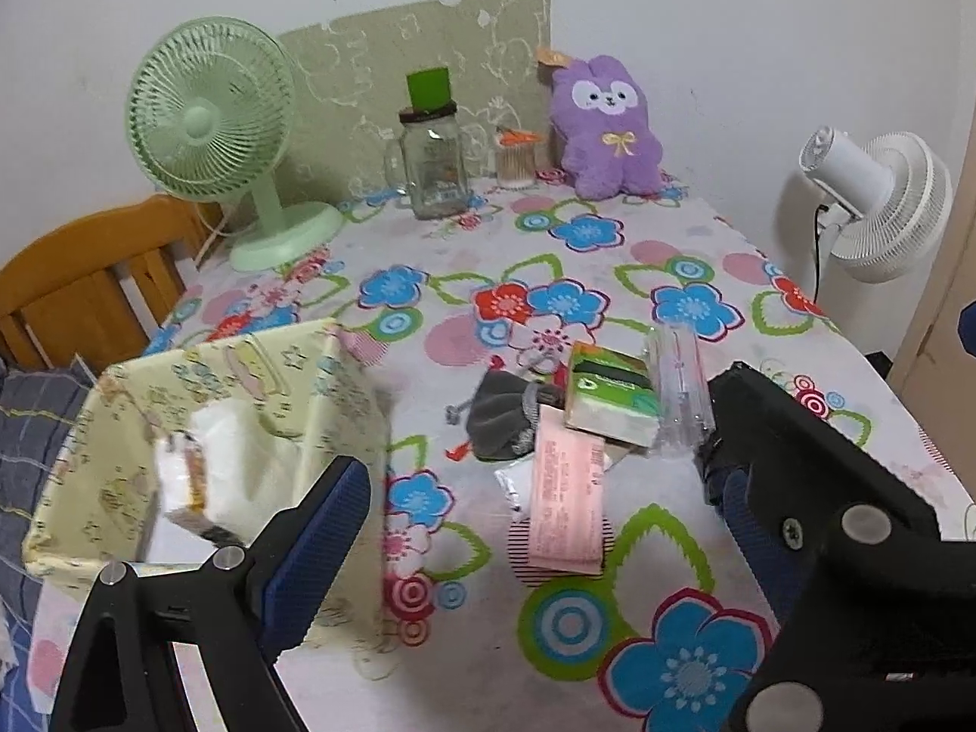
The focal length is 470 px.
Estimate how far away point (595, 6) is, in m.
0.552
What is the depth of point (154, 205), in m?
0.534
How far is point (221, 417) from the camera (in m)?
0.207
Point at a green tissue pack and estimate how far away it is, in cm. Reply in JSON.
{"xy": [608, 395], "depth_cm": 25.1}
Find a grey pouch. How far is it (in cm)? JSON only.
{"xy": [502, 417], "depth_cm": 26.7}
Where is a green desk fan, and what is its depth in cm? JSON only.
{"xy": [215, 130], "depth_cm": 35.6}
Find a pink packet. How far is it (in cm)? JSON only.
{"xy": [566, 500], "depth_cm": 23.1}
